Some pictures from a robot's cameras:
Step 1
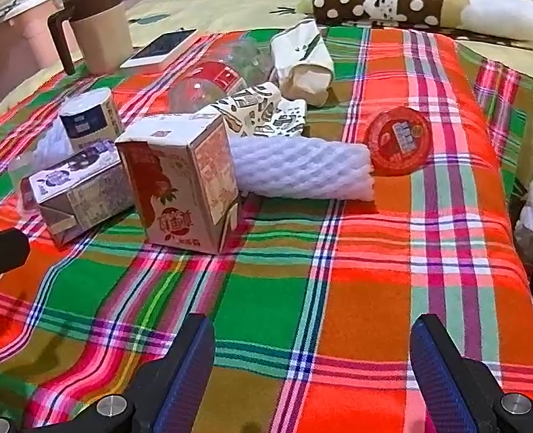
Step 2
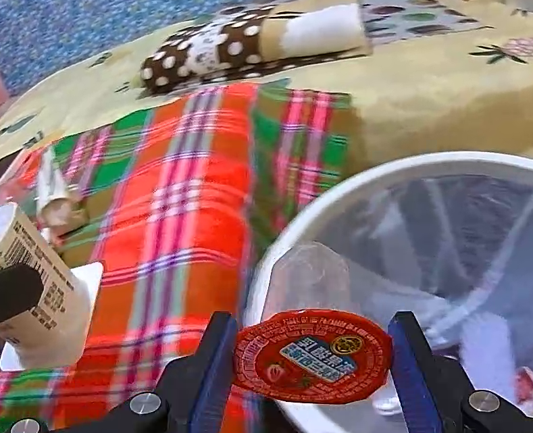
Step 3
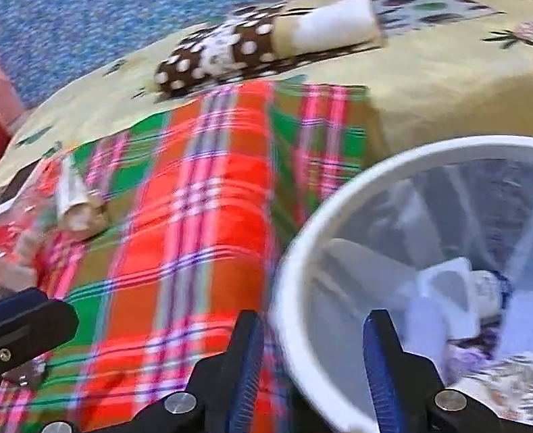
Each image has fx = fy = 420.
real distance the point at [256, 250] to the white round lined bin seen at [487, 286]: 0.181 m
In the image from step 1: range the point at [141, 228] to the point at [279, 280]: 0.106 m
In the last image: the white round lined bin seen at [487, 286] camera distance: 0.288 m
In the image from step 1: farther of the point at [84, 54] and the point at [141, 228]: the point at [84, 54]
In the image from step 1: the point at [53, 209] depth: 0.244 m
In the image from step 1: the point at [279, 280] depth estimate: 0.210 m
